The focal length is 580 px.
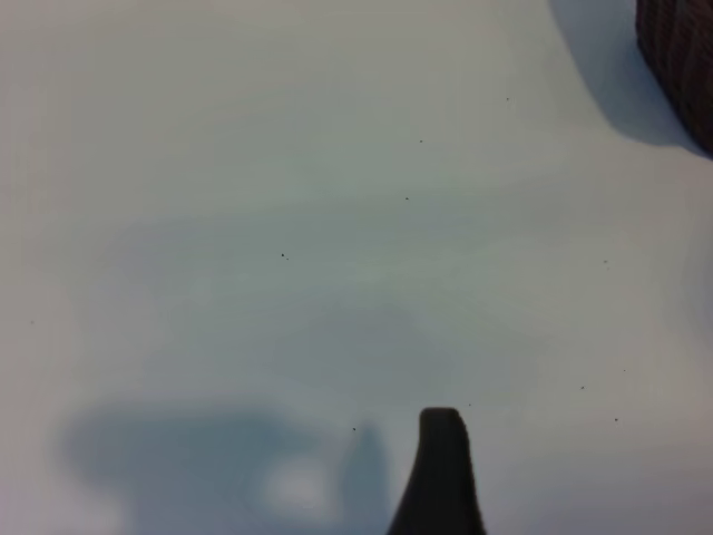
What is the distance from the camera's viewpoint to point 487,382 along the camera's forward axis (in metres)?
0.310

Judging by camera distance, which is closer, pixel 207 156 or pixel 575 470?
pixel 575 470

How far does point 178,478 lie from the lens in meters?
0.282

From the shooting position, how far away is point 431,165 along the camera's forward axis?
39.9 centimetres

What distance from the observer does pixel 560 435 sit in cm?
29.4

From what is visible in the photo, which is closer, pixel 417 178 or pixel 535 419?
pixel 535 419

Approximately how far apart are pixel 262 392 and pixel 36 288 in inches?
6.07

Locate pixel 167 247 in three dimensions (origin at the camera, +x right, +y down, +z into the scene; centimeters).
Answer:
(-12.2, -0.3, 36.1)

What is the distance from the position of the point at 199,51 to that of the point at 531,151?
274 mm

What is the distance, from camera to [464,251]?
0.360m

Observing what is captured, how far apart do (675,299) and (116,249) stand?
1.110 ft

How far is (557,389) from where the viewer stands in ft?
1.012

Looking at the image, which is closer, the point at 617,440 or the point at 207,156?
the point at 617,440

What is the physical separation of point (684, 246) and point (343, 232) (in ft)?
0.697

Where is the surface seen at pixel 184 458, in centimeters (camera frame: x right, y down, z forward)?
(-8.9, 10.2, 28.8)

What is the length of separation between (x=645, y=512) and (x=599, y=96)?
29.6 centimetres

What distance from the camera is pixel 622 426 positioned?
0.297 m

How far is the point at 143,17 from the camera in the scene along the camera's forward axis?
1.616 feet

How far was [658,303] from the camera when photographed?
338 mm

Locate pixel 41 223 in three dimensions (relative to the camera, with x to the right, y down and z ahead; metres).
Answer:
(-0.206, -0.019, 0.371)

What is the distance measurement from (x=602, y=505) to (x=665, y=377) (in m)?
0.081
